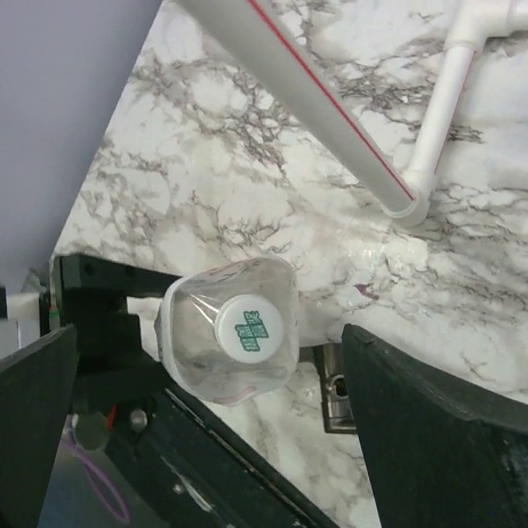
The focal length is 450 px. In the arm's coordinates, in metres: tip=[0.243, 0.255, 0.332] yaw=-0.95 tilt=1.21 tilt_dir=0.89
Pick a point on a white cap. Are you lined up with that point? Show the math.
White cap: pixel (250, 322)
Where the gripper would land, going straight down: (424, 372)
Error right in the image ≈ -0.012 m
Error up in the image ≈ 0.011 m
Image right, in the arm's axes = (cos(yaw), sin(yaw)) = (cos(-0.95), sin(-0.95)) = (0.582, -0.813)
Image up, in the arm's axes = (-sin(yaw), cos(yaw)) = (0.813, 0.582)
Move = error right · image right + error up · image up = -0.012 · (0.582, -0.813) + 0.011 · (0.813, 0.582) = (0.002, 0.016) m
New position = tip + move = (0.243, 0.255) + (0.002, 0.016) = (0.245, 0.271) m
Length of the move = √(0.002² + 0.016²) = 0.016 m
Lined up (within 0.02 m)? 0.016 < 0.02, so yes
